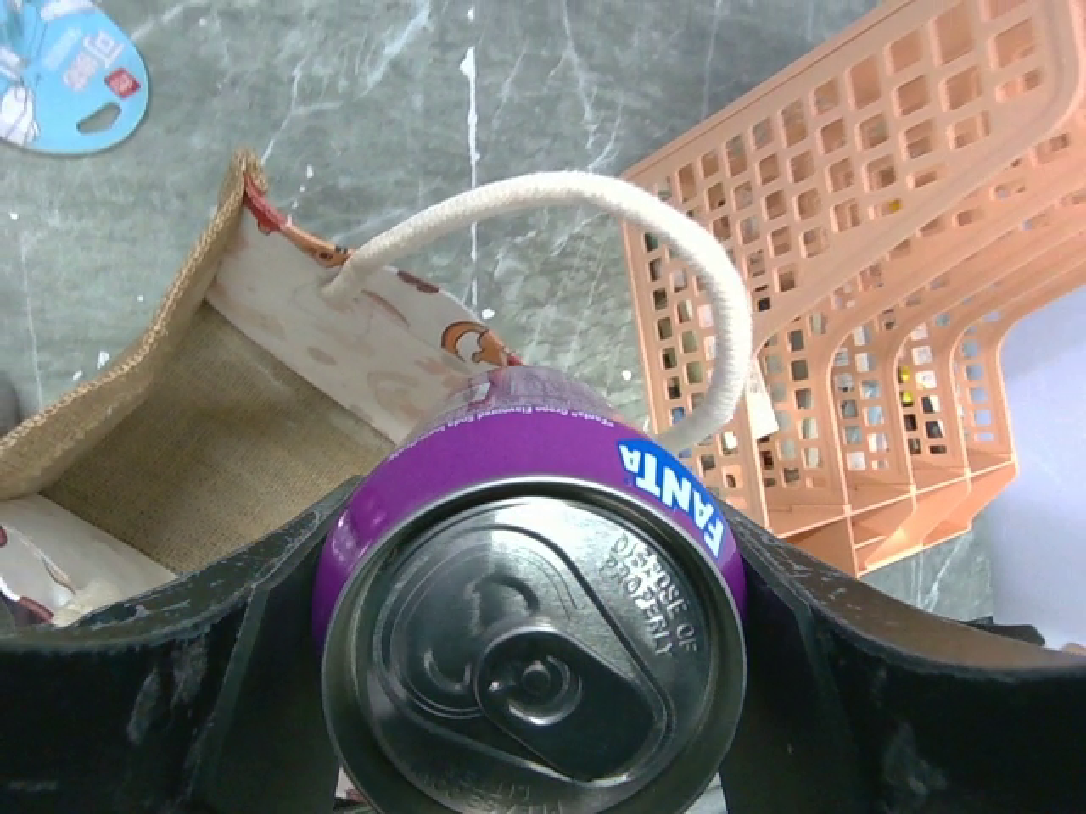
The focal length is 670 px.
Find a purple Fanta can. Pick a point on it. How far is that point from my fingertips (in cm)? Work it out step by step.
Where the fingertips would meet: pixel (546, 495), depth ≈ 14.9 cm
Purple Fanta can: pixel (530, 594), depth ≈ 8.8 cm
Forward = object depth - fingertip depth = 8.8 - 14.9 = -6.1 cm
Right of the fingertips ≈ -0.3 cm
Down from the fingertips ≈ 0.5 cm
Distance = sqrt(forward^2 + right^2 + down^2) = sqrt((-6.1)^2 + (-0.3)^2 + 0.5^2) = 6.1 cm
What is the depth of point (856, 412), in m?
0.515
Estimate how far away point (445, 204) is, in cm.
18.6
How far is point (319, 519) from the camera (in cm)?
11.2
